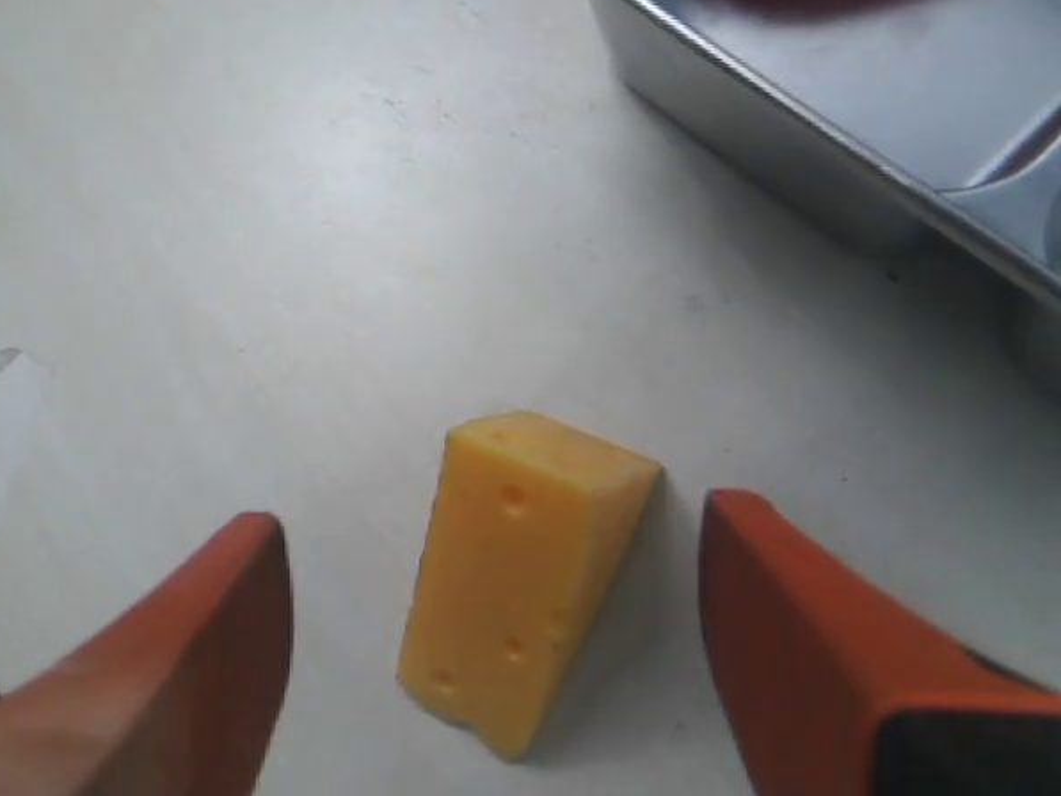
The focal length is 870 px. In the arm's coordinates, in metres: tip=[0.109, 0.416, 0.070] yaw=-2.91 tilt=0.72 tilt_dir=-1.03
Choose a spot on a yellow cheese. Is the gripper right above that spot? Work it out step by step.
Yellow cheese: pixel (519, 601)
Spot straight below the gripper: (548, 590)
Gap right in the image: about -0.006 m
Gap up in the image: about -0.002 m
Image right, in the arm's axes = (cos(yaw), sin(yaw)) = (cos(-2.91), sin(-2.91)) = (-0.973, -0.230)
Image up, in the arm's axes = (-sin(yaw), cos(yaw)) = (0.230, -0.973)
Move = gap right * image right + gap up * image up = -0.006 * (-0.973, -0.230) + (-0.002) * (0.230, -0.973) = (0.005, 0.003) m
New position = tip + move = (0.109, 0.416) + (0.005, 0.003) = (0.114, 0.419) m
Length of the move = sqrt(0.005^2 + 0.003^2) = 0.006 m
Lined up (within 0.02 m)? 0.006 < 0.02, so yes
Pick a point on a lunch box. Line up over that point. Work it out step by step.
Lunch box: pixel (777, 112)
Spot straight below the gripper: (548, 590)
Gap right in the image: about 0.045 m
Gap up in the image: about 0.083 m
Image right, in the arm's axes = (cos(yaw), sin(yaw)) = (cos(-2.91), sin(-2.91)) = (-0.973, -0.230)
Image up, in the arm's axes = (-sin(yaw), cos(yaw)) = (0.230, -0.973)
Move = gap right * image right + gap up * image up = 0.045 * (-0.973, -0.230) + 0.083 * (0.230, -0.973) = (-0.025, -0.091) m
New position = tip + move = (0.109, 0.416) + (-0.025, -0.091) = (0.084, 0.325) m
Length of the move = sqrt((-0.025)^2 + (-0.091)^2) = 0.094 m
Lined up to begin with (within 0.02 m)? 0.094 >= 0.02, so no
